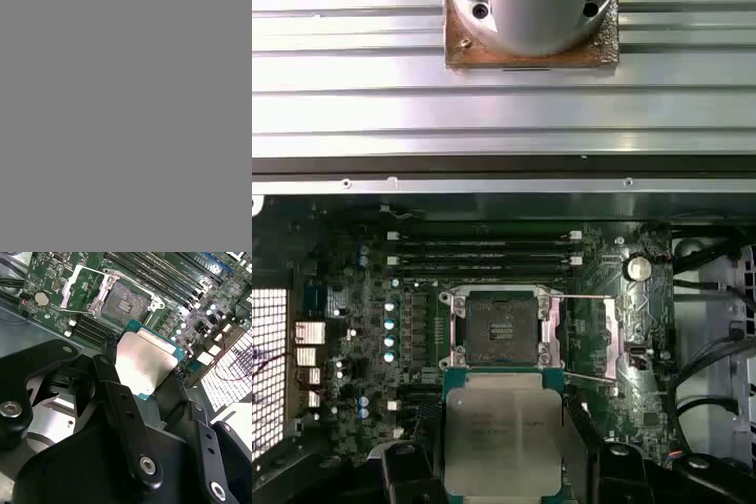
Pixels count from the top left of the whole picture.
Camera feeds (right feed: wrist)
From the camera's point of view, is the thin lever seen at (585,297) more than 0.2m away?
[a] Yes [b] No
[a] Yes
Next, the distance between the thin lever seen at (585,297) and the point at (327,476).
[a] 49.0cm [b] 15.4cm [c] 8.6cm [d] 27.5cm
[d] 27.5cm
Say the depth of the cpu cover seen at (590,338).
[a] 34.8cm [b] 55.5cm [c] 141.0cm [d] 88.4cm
[a] 34.8cm
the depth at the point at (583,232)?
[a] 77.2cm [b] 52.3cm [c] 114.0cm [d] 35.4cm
[d] 35.4cm
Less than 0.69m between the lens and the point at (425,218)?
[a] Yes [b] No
[a] Yes
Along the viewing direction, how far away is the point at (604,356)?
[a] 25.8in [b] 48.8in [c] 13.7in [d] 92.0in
[c] 13.7in
